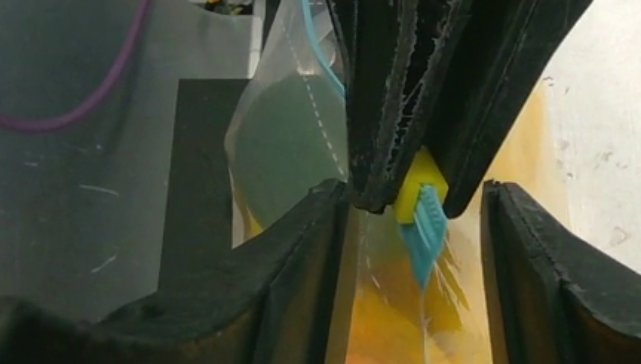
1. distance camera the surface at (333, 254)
0.120 metres
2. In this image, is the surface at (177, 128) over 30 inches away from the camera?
nope
